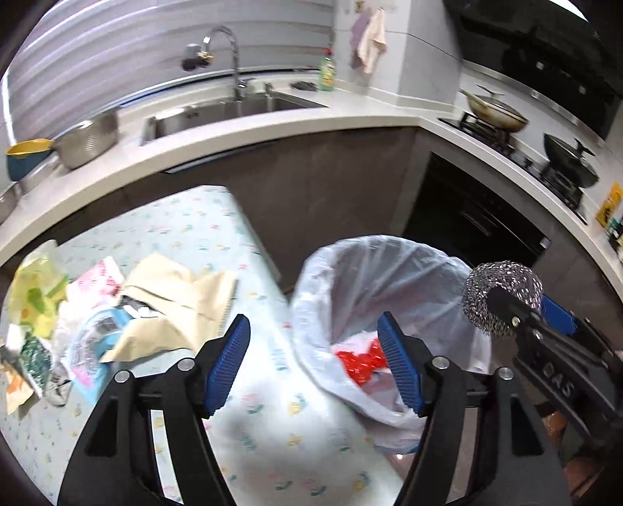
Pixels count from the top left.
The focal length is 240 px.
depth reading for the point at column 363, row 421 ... 7.4 inches
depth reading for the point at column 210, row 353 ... 3.2 inches
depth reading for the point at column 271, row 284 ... 11.0 inches
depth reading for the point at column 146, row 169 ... 15.8 inches
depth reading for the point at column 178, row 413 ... 1.9 inches
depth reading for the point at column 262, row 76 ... 35.0 inches
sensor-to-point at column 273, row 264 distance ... 35.1 inches
